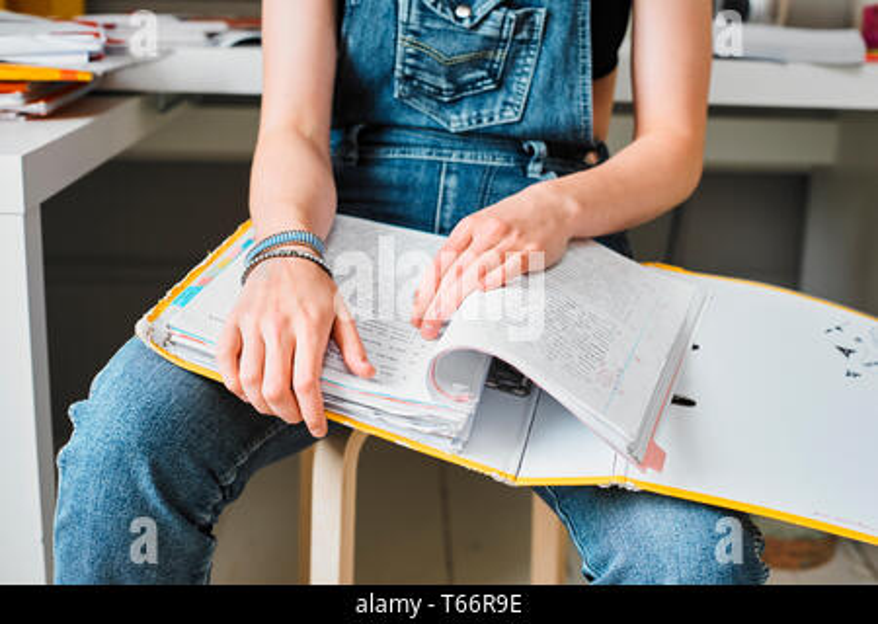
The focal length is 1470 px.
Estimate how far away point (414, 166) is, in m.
1.354
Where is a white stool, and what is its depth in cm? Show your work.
Position in the image: (342, 507)
Endpoints: (301, 502), (564, 552)
Span in the image = √((564 - 301)² + (552 - 502)²) = 268 px
Actual span ≈ 24.8 cm
Depth = focal length × actual span / span in the image = 1470 × 24.8 / 268 = 136.0 cm
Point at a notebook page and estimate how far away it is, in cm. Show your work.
Position in the image: (584, 334)
Endpoints: (459, 311), (670, 350)
Span in the image = √((670 - 459)² + (350 - 311)²) = 215 px
Actual span ≈ 15.7 cm
Depth = focal length × actual span / span in the image = 1470 × 15.7 / 215 = 107.3 cm
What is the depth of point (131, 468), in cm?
110.0
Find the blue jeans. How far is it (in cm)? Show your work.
Position in the image: (219, 441)
Endpoints: (61, 453), (746, 517)
Span in the image = √((746 - 61)² + (517 - 453)²) = 688 px
Actual span ≈ 52.4 cm
Depth = focal length × actual span / span in the image = 1470 × 52.4 / 688 = 112.0 cm
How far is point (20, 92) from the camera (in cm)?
138.9
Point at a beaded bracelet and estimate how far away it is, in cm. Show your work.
Position in the image: (281, 254)
Endpoints: (244, 268), (320, 258)
Span in the image = √((320 - 244)² + (268 - 258)²) = 77 px
Actual span ≈ 6.1 cm
Depth = focal length × actual span / span in the image = 1470 × 6.1 / 77 = 116.5 cm
